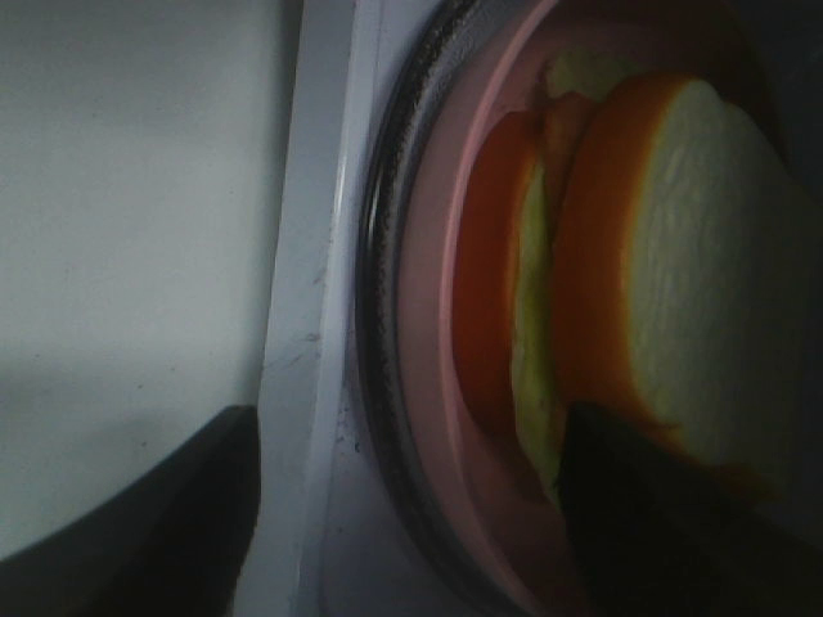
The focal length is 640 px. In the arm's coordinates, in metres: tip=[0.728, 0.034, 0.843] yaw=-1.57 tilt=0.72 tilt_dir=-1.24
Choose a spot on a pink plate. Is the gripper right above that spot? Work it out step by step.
Pink plate: at (431, 323)
Going straight down, the gripper lands at: (201, 352)
Offset right in the image ≈ 0.021 m
Offset up in the image ≈ 0.019 m
Image right, in the arm's axes = (cos(yaw), sin(yaw)) = (cos(-1.57), sin(-1.57)) = (0.001, -1.000)
Image up, in the arm's axes = (-sin(yaw), cos(yaw)) = (1.000, 0.001)
Move = offset right · image right + offset up · image up = 0.021 · (0.001, -1.000) + 0.019 · (1.000, 0.001) = (0.019, -0.021) m
New position = tip + move = (0.728, 0.034) + (0.019, -0.021) = (0.747, 0.013) m
Distance to move = √(0.019² + (-0.021)²) = 0.028 m
Lined up (within 0.02 m)? 0.028 ≥ 0.02, so no
